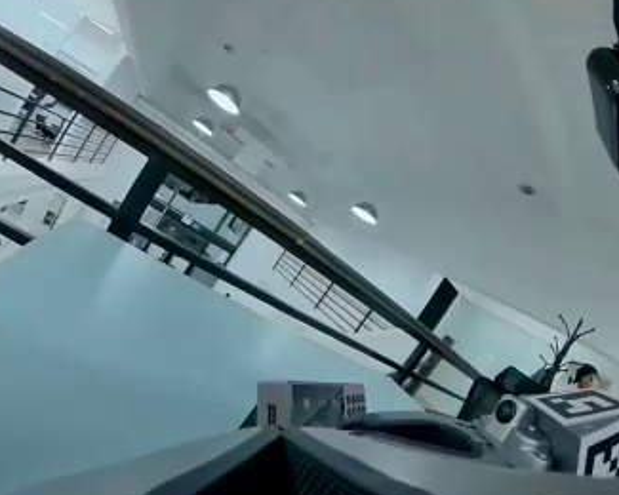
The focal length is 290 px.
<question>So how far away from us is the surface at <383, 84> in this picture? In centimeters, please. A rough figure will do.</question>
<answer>About 334 centimeters</answer>
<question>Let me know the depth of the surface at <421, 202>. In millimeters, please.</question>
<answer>About 4487 millimeters</answer>
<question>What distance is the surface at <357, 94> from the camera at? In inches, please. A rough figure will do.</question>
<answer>About 145 inches</answer>
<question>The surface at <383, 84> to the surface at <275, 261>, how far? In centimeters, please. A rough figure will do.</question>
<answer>About 540 centimeters</answer>
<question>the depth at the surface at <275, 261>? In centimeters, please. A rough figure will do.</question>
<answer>About 779 centimeters</answer>
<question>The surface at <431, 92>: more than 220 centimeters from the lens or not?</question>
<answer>Yes</answer>
